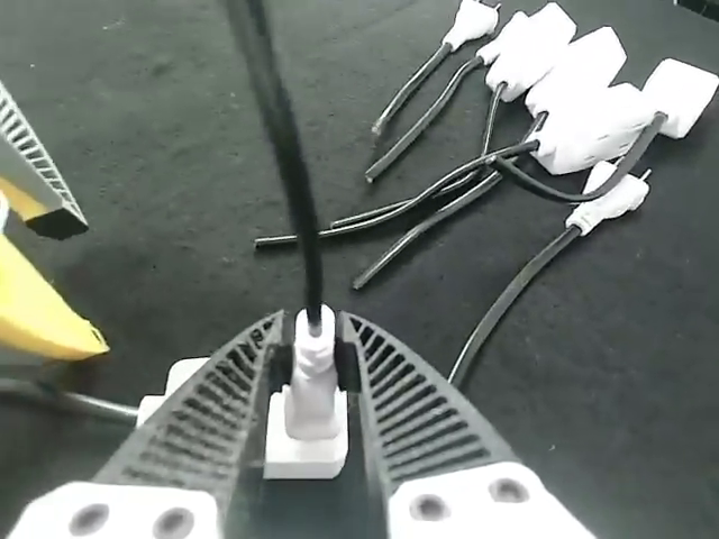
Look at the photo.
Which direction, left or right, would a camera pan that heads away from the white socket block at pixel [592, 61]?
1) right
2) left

2

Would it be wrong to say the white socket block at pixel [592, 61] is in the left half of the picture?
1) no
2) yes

2

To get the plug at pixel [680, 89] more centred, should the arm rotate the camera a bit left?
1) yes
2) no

2

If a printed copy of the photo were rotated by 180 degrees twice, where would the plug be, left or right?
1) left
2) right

2

